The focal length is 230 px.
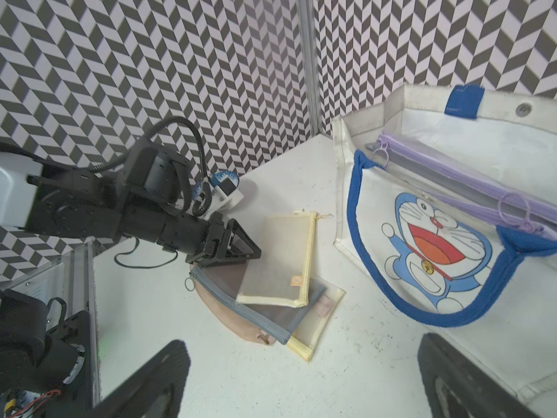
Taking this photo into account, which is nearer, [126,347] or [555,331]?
[555,331]

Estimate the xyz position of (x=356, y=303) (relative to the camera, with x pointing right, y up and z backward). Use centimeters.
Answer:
(12.9, -14.5, -37.1)

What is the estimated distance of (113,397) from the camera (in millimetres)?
67

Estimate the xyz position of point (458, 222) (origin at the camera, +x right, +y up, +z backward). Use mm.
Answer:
(164, -12, -204)

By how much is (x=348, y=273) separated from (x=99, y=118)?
0.566 meters

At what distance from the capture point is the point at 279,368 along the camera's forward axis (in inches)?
12.81

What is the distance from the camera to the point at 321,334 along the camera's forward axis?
0.347 meters

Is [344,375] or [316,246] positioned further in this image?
[316,246]

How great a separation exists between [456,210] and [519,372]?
19.1cm

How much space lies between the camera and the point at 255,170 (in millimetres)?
730

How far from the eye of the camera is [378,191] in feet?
0.877

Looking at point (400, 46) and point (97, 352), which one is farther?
point (400, 46)

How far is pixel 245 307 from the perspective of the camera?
1.258 feet

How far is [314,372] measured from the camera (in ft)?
1.030

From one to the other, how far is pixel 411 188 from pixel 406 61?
1.260 feet

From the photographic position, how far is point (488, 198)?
20.5 centimetres

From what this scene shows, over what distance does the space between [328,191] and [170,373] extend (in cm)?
53.9
